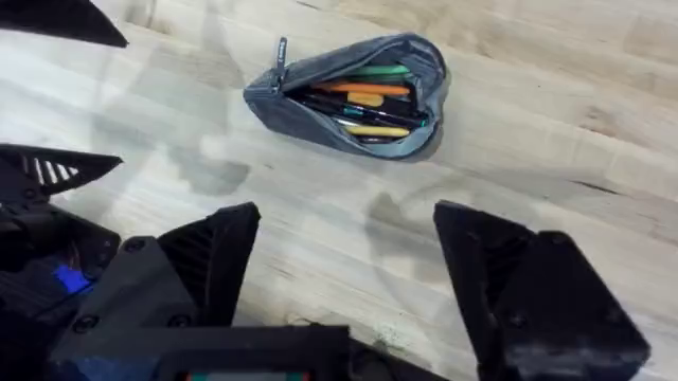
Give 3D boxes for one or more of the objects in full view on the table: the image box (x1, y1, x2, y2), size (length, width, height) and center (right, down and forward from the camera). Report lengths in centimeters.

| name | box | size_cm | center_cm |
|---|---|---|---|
| gray pencil case | [244, 33, 448, 160] | [21.2, 12.0, 9.3] | [0.9, -10.3, 43.6] |

